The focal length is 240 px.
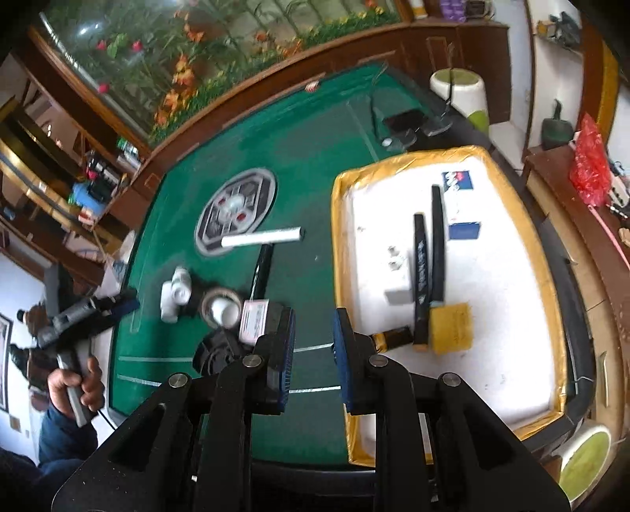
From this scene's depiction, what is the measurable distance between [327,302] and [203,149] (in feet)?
2.219

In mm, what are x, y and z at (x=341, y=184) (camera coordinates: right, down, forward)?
(34, -86, 274)

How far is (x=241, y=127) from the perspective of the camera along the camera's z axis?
615 millimetres

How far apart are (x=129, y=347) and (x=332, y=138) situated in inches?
23.73

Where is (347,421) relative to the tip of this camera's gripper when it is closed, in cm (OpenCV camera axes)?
(2.6, 9.1, 3.0)

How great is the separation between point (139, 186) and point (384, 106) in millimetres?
1622

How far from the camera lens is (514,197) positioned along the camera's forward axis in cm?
17.3

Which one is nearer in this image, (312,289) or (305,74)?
(312,289)

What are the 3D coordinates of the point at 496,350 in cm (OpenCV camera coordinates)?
(16.4, 8.2, 15.9)

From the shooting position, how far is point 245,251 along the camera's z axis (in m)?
0.358

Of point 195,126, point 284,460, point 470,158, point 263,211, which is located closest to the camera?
point 284,460

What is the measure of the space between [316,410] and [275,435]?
2.34 inches

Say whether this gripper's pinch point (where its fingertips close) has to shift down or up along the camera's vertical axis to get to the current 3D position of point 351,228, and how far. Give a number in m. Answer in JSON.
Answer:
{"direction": "up", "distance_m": 0.070}

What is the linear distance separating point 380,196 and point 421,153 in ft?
0.245

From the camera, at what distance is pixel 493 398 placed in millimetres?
140

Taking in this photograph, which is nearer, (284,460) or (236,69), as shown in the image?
(284,460)

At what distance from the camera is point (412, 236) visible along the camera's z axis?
0.816 ft

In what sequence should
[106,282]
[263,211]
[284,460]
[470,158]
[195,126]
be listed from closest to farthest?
1. [284,460]
2. [470,158]
3. [263,211]
4. [195,126]
5. [106,282]

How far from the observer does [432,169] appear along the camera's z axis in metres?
0.252

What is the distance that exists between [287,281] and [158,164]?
1.563 meters

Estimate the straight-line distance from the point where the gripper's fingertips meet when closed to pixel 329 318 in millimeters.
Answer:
129

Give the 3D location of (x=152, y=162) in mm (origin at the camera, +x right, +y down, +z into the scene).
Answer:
(-1059, -638, 1275)

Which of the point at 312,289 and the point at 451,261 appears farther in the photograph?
the point at 312,289

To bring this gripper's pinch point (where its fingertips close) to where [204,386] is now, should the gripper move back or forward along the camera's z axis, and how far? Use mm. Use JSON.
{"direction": "back", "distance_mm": 62}

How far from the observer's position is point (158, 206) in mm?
630

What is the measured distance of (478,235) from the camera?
0.208 meters

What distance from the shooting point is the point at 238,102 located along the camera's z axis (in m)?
1.102
